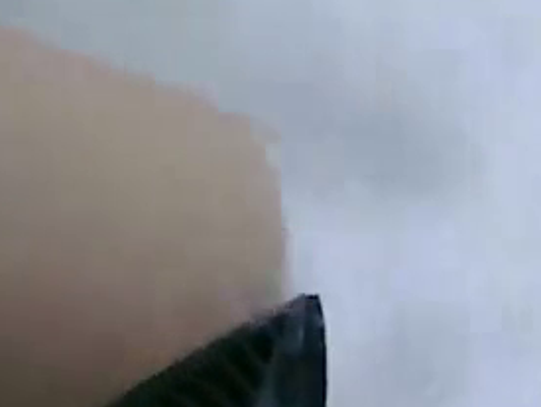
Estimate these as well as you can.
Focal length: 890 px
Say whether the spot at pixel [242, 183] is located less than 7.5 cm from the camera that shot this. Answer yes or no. No
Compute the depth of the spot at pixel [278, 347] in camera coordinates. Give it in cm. 12.4 cm from the camera.
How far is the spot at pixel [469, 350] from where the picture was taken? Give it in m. I'd estimate 0.163 m.
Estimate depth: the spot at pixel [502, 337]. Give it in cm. 16.2 cm.
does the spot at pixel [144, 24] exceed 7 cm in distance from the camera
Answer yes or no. Yes
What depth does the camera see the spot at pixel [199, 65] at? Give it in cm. Somewhere near 14.8 cm.
